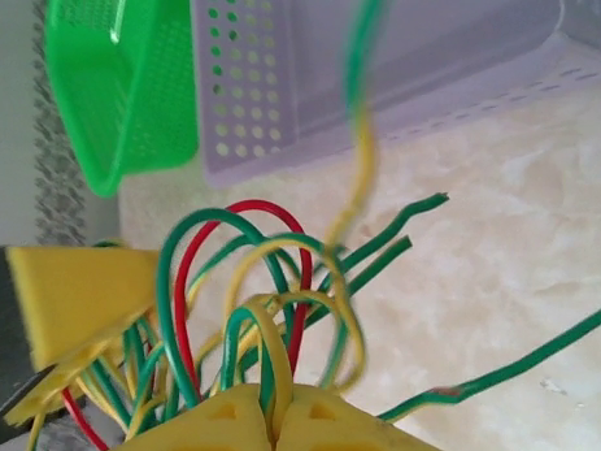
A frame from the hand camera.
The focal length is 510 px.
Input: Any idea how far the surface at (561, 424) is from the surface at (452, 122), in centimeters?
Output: ~16cm.
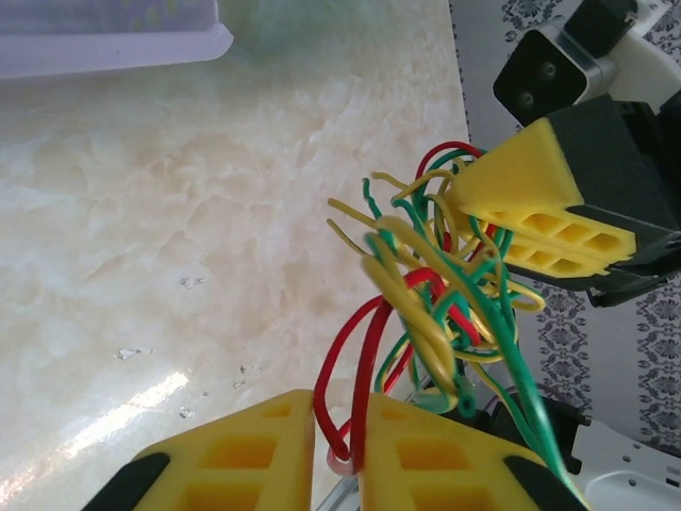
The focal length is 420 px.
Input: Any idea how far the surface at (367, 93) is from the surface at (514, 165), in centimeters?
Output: ~27cm.
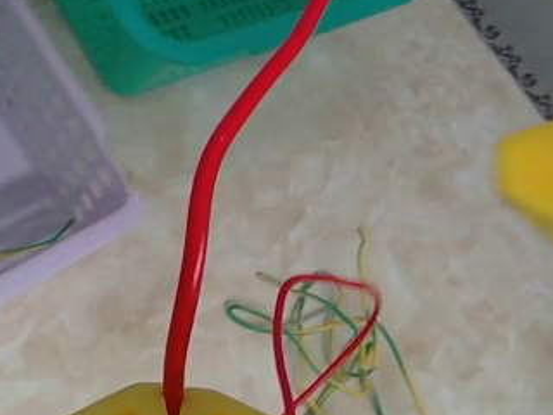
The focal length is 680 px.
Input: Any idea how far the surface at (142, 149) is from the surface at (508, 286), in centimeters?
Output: ~29cm.
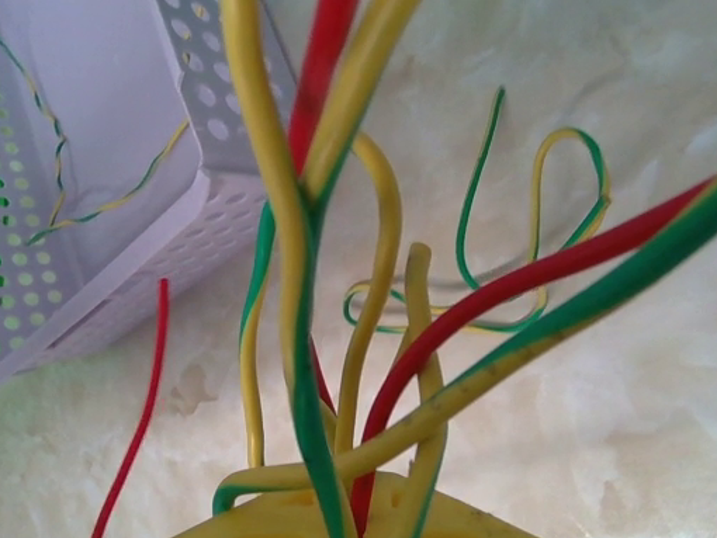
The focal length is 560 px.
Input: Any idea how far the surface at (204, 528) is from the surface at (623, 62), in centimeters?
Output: ~19cm.
